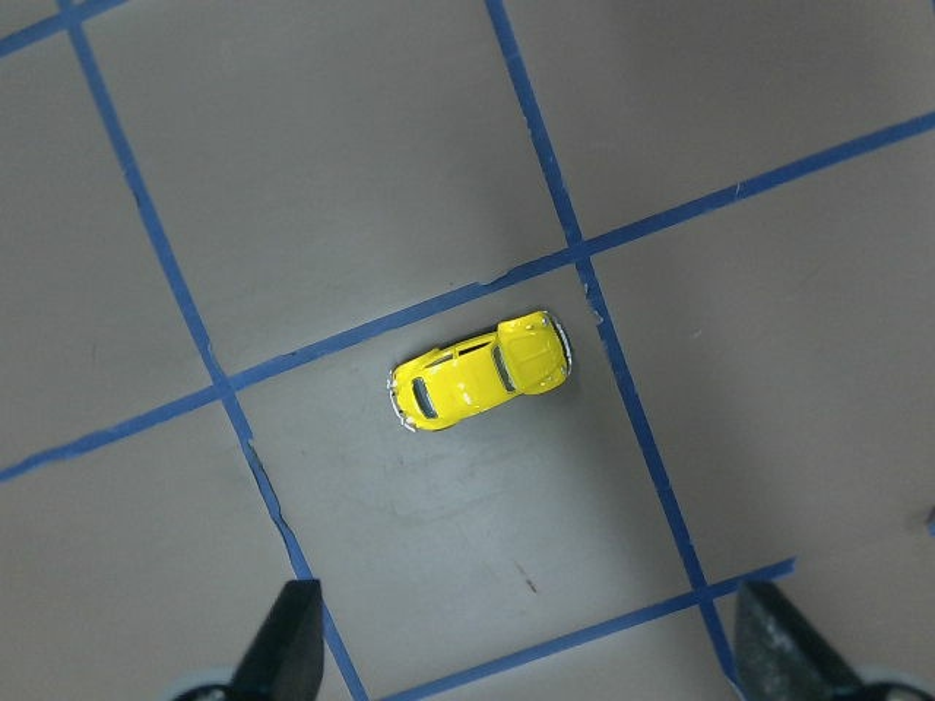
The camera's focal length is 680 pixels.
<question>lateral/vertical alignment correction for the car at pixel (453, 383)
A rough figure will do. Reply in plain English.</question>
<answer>Jog 0.02 m left and 0.02 m up.</answer>
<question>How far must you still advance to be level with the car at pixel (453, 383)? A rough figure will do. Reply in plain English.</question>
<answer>Approximately 0.21 m.</answer>
